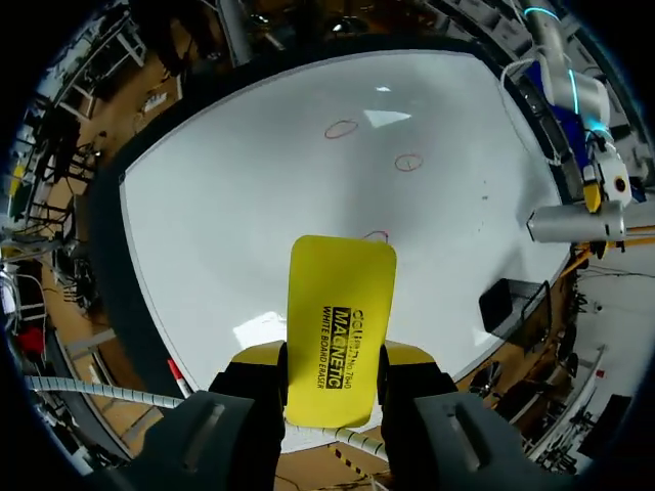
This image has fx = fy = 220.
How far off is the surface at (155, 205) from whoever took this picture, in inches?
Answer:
About 9.7 inches.
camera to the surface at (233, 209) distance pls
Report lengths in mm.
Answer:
About 256 millimeters.
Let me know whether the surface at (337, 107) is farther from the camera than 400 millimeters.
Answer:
No.
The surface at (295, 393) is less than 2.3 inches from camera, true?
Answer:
No.
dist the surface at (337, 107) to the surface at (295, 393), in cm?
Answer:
About 33.3 centimeters.
